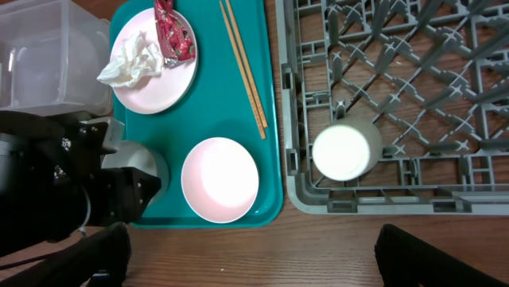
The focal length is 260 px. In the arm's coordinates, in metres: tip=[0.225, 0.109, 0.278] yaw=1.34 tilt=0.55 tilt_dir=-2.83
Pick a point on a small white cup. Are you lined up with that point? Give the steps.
Small white cup: pixel (348, 143)
Going straight down, the gripper lands at: (312, 173)
Offset right in the image ≈ 0.042 m
Offset up in the image ≈ 0.040 m
Image right, in the arm's axes = (cos(yaw), sin(yaw)) = (cos(1.34), sin(1.34)) = (0.229, 0.973)
Image up, in the arm's axes = (-sin(yaw), cos(yaw)) = (-0.973, 0.229)
Move = offset right × image right + offset up × image up = 0.042 × (0.229, 0.973) + 0.040 × (-0.973, 0.229) = (-0.029, 0.050) m
New position = tip + move = (0.225, 0.109) + (-0.029, 0.050) = (0.196, 0.159) m
Distance to move = √((-0.029)² + 0.050²) = 0.058 m
Lined up (within 0.02 m)? 0.058 ≥ 0.02, so no
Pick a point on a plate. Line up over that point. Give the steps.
Plate: pixel (157, 92)
Going straight down, the gripper lands at: (312, 173)
Offset right in the image ≈ -0.268 m
Offset up in the image ≈ 0.134 m
Image right, in the arm's axes = (cos(yaw), sin(yaw)) = (cos(1.34), sin(1.34)) = (0.229, 0.973)
Image up, in the arm's axes = (-sin(yaw), cos(yaw)) = (-0.973, 0.229)
Move = offset right × image right + offset up × image up = -0.268 × (0.229, 0.973) + 0.134 × (-0.973, 0.229) = (-0.192, -0.230) m
New position = tip + move = (0.225, 0.109) + (-0.192, -0.230) = (0.033, -0.121) m
Distance to move = √((-0.192)² + (-0.230)²) = 0.300 m
Lined up already (within 0.02 m)? 0.300 ≥ 0.02, so no
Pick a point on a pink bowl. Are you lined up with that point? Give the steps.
Pink bowl: pixel (219, 171)
Going straight down, the gripper lands at: (312, 173)
Offset right in the image ≈ -0.140 m
Offset up in the image ≈ -0.001 m
Image right, in the arm's axes = (cos(yaw), sin(yaw)) = (cos(1.34), sin(1.34)) = (0.229, 0.973)
Image up, in the arm's axes = (-sin(yaw), cos(yaw)) = (-0.973, 0.229)
Move = offset right × image right + offset up × image up = -0.140 × (0.229, 0.973) + (-0.001) × (-0.973, 0.229) = (-0.031, -0.136) m
New position = tip + move = (0.225, 0.109) + (-0.031, -0.136) = (0.194, -0.027) m
Distance to move = √((-0.031)² + (-0.136)²) = 0.139 m
Lined up (within 0.02 m)? 0.139 ≥ 0.02, so no
